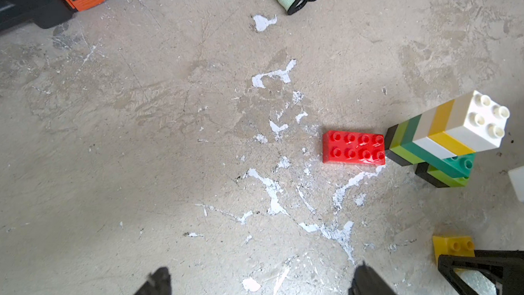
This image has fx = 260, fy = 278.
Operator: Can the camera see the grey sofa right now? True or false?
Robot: false
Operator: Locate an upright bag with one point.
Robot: I can't see the upright bag here.
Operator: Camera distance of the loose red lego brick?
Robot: The z-distance from the camera to the loose red lego brick is 28.3 centimeters.
